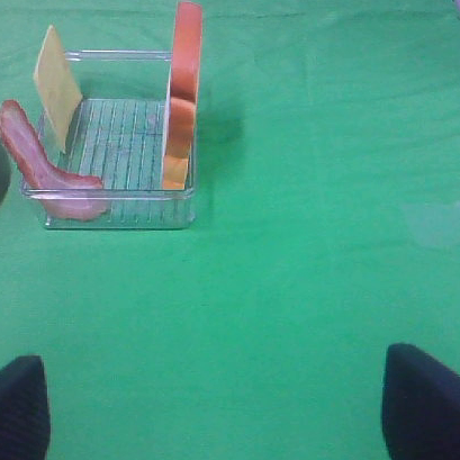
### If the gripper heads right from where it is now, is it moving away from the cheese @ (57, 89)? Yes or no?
yes

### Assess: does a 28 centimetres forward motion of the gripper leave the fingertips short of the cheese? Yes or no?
yes

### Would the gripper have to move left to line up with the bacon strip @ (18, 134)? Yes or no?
yes

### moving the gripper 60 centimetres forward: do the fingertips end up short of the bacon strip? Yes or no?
no

